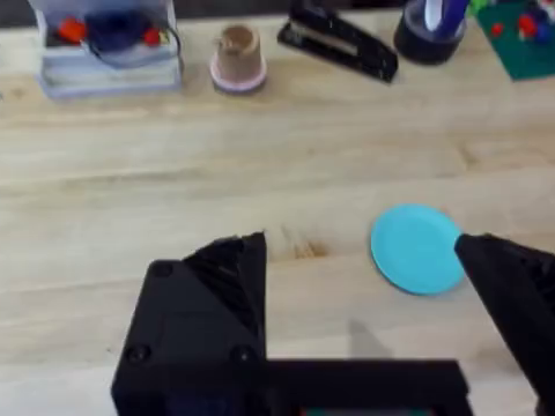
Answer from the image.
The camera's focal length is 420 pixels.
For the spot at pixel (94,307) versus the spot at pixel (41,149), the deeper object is the spot at pixel (41,149).
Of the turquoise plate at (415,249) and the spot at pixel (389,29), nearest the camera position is the turquoise plate at (415,249).
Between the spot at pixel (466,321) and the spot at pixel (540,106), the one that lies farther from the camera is the spot at pixel (540,106).
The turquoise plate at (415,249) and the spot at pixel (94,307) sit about 37 cm from each other.
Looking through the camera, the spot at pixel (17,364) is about 42 cm away.
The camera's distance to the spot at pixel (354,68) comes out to 63 cm.
